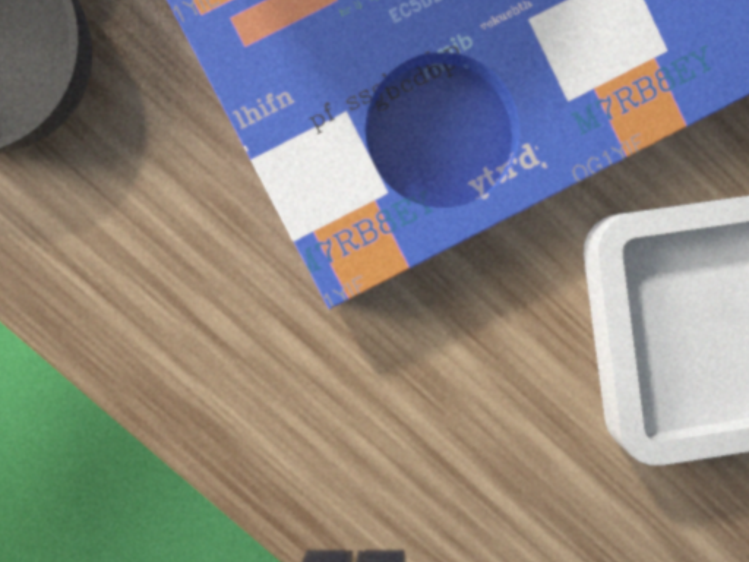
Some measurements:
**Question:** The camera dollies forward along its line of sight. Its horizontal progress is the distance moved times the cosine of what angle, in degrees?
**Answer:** 86°

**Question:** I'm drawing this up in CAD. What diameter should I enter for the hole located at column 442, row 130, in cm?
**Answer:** 4.5 centimetres

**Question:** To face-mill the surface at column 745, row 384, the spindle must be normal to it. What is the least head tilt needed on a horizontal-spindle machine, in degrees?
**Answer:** 90°

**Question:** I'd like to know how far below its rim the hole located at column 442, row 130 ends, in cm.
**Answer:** 1.3 centimetres

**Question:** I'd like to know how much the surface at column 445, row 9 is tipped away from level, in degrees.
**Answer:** 0°

